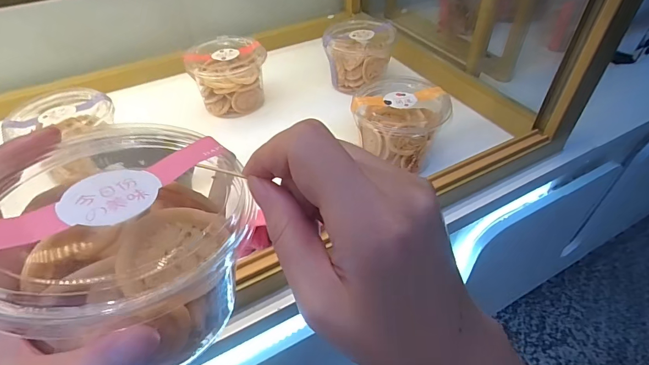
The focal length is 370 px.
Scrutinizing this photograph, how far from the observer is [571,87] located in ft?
1.38

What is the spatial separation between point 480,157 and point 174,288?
0.39 metres

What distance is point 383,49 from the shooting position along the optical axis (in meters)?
0.58

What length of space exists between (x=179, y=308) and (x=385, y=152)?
0.33 m

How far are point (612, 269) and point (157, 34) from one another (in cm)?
135.0

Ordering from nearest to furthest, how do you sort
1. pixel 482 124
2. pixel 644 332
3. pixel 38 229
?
pixel 38 229 < pixel 482 124 < pixel 644 332

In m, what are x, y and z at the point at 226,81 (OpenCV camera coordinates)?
(-0.141, -0.145, 0.530)

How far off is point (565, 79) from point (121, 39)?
0.84 m

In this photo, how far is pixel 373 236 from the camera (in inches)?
4.78

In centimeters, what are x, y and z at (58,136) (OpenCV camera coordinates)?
(-13.5, -2.3, 18.7)

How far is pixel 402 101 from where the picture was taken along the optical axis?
1.448 ft

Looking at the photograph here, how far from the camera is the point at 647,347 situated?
91.2 cm

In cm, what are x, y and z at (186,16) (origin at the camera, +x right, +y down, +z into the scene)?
(-29.8, -35.9, 80.2)

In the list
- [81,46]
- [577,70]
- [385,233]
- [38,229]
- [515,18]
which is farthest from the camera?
[81,46]

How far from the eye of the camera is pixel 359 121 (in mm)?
452

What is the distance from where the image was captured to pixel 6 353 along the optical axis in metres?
0.15

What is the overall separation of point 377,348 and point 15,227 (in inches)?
5.66

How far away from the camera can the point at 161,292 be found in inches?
6.06

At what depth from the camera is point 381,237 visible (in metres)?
0.12

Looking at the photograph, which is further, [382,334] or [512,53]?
[512,53]

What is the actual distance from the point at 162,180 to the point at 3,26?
0.84 meters

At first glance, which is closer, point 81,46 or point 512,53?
point 512,53

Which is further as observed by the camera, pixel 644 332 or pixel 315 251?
pixel 644 332
